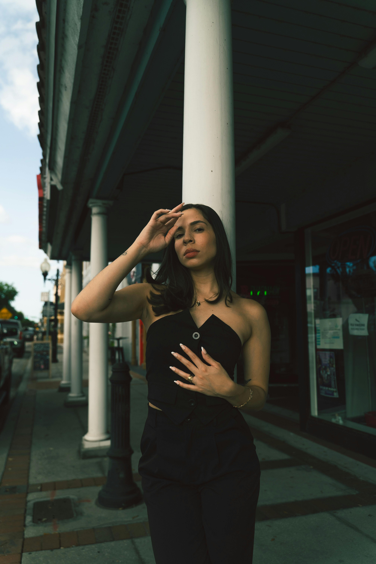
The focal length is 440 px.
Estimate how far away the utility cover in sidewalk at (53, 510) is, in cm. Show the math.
Opposite edges: (32, 513), (73, 507)
Real span ≈ 35.6 cm
Span in pixels = √((73 − 32)² + (513 − 507)²) = 41 px
Distance = focal length × real span ÷ span in pixels = 440 × 35.6 ÷ 41 = 382.0 cm
